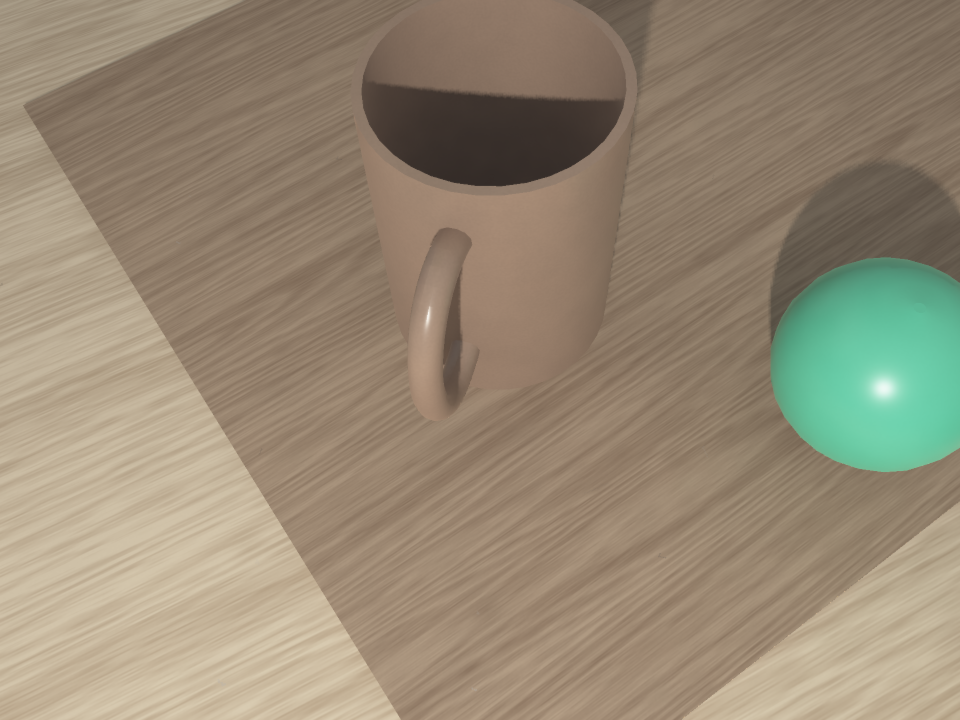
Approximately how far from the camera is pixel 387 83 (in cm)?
28.8

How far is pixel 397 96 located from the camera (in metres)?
0.30

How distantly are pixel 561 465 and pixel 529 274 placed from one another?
77 mm

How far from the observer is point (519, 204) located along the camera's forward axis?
0.817 feet

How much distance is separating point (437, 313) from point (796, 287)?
0.17 meters

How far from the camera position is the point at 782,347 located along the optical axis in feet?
0.97

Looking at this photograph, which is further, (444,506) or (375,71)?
(444,506)

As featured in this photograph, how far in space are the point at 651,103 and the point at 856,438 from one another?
182 mm

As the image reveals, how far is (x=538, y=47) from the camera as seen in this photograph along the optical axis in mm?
296

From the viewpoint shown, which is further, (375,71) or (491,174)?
(491,174)

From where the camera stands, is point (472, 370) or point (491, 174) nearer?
point (472, 370)

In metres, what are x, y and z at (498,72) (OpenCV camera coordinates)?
(0.006, -0.092, 0.309)

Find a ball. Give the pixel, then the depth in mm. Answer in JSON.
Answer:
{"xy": [873, 364], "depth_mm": 271}

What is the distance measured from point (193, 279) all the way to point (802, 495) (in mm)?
234

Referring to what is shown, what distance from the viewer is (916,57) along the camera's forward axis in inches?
16.12

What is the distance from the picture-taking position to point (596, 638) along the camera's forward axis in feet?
0.97

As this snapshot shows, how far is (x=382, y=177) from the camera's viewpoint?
26.1 cm

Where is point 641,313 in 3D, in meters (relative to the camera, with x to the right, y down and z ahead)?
(0.059, -0.017, 0.352)
